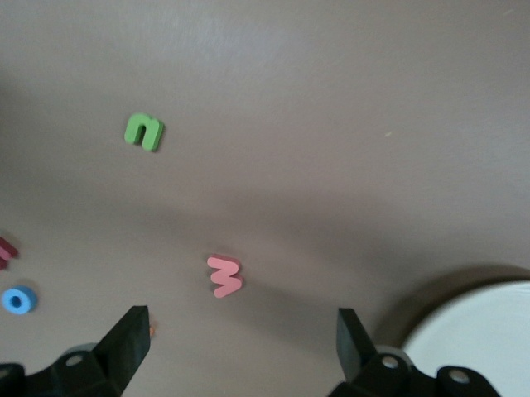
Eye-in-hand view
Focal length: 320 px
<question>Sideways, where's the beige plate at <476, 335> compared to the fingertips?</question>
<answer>It comes to 7.2 inches right.</answer>
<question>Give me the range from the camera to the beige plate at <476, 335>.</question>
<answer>Estimated at 10.2 inches.</answer>
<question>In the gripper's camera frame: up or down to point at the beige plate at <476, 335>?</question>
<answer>Down, as the camera sees it.</answer>
